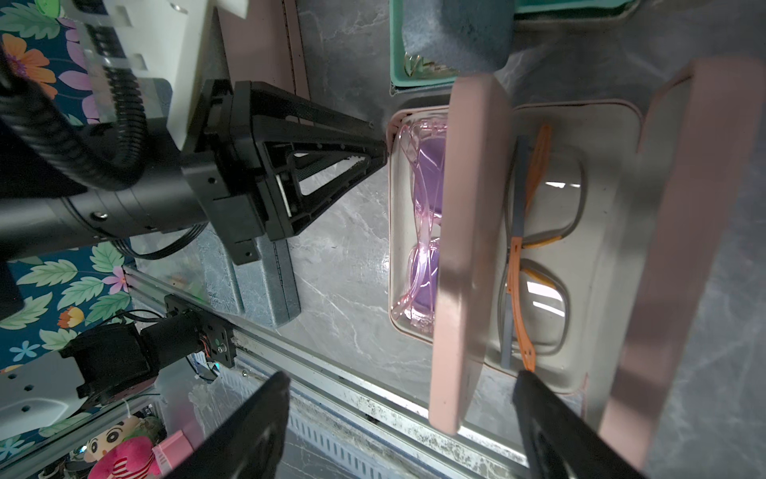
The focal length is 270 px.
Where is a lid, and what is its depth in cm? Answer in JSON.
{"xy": [477, 158], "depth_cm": 10.3}
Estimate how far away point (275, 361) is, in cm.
36.8
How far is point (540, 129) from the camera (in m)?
0.16
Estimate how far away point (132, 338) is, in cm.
38.0
